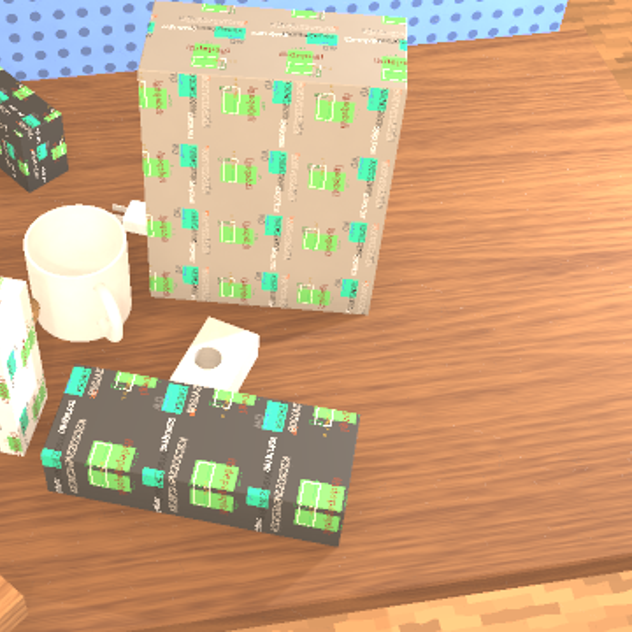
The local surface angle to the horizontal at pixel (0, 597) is 0°.
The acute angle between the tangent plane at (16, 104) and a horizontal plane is 0°.
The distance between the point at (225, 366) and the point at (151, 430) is 10.4 cm.
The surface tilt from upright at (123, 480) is 1°.
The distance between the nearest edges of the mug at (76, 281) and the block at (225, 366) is 5.4 cm.
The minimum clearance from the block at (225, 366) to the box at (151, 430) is 0.7 cm.
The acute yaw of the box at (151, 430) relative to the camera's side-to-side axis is 9°.
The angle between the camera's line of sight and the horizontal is 50°.
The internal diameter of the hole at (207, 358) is 2.4 cm.
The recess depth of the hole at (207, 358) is 2.4 cm.
